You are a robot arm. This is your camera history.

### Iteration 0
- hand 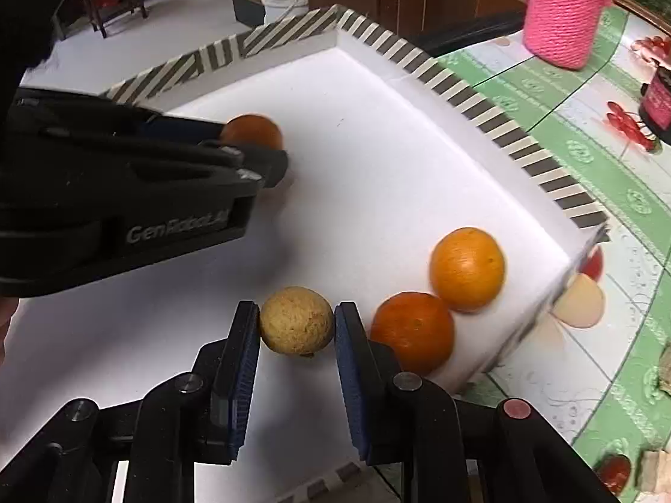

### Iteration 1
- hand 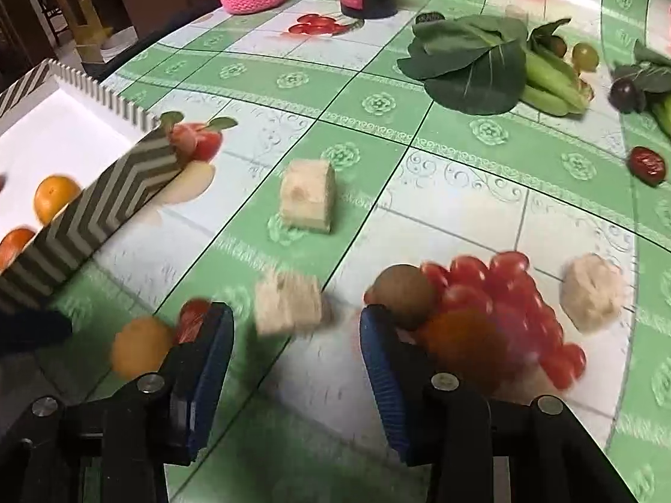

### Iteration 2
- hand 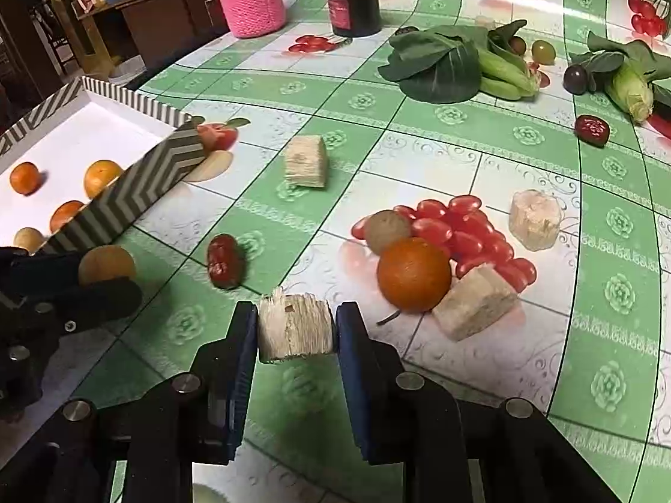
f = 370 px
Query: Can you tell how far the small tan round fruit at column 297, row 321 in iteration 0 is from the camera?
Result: About 107 mm from the camera.
